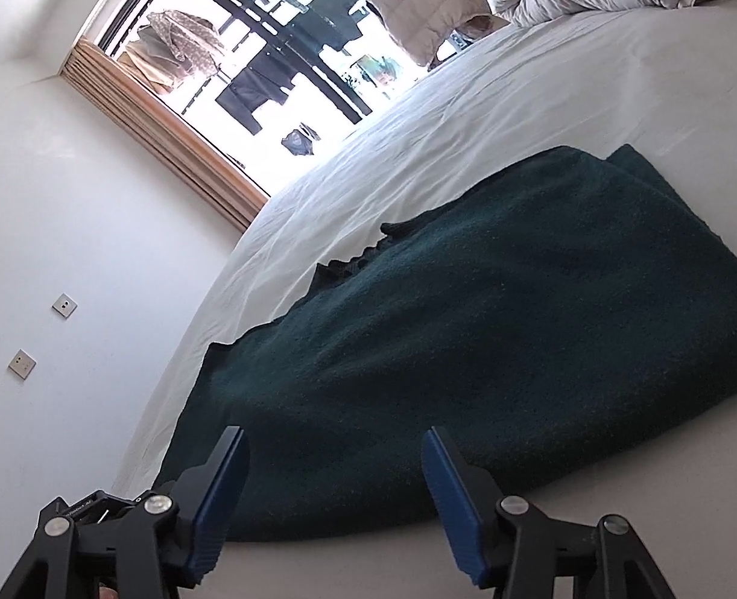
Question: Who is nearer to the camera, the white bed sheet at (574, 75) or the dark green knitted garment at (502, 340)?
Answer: dark green knitted garment

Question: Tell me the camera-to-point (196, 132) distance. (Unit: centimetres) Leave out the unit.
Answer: 219.0

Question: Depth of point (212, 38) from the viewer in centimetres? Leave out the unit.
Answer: 243.4

